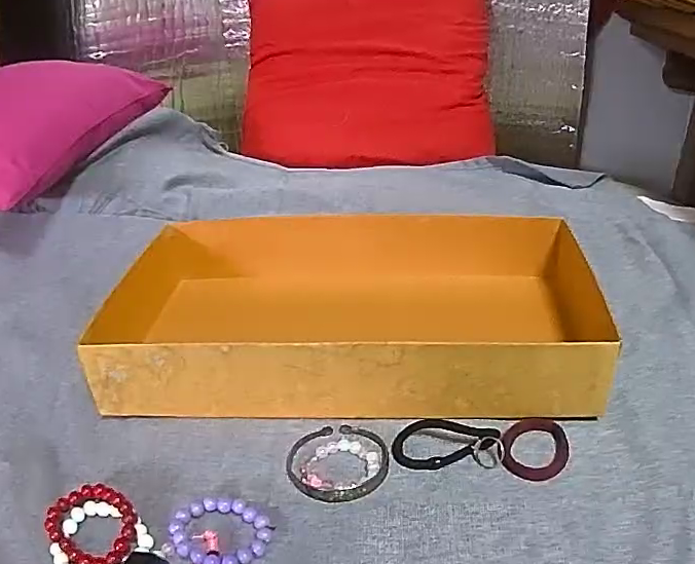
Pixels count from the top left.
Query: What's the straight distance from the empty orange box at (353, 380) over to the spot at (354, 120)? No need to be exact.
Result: roughly 651 millimeters
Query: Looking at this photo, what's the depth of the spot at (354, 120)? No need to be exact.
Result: roughly 967 millimeters
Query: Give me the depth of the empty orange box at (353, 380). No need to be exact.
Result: roughly 397 millimeters
